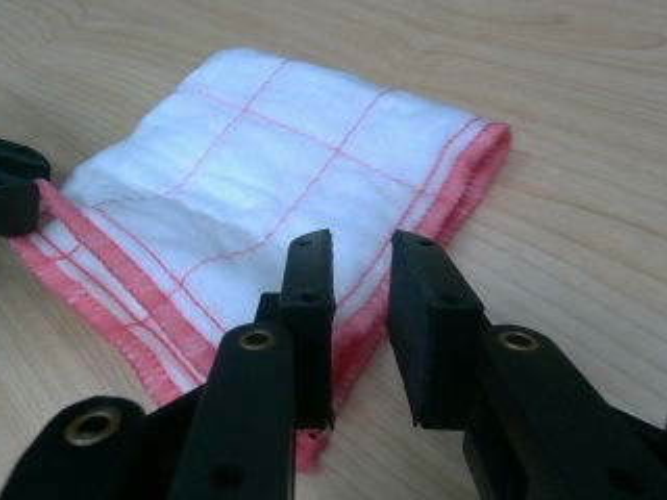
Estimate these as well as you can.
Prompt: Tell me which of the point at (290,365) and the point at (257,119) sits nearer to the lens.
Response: Between the point at (290,365) and the point at (257,119), the one that comes first in depth is the point at (290,365).

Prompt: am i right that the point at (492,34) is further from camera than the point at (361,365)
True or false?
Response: true

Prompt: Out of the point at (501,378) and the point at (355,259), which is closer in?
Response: Checking the point at (501,378) against the point at (355,259), the one with less depth is the point at (501,378).

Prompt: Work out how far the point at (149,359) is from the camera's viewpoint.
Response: The distance between the lens and the point at (149,359) is 130 millimetres.

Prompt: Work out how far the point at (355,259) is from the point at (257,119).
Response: Measured in 3D, the distance from the point at (355,259) to the point at (257,119) is 74 millimetres.

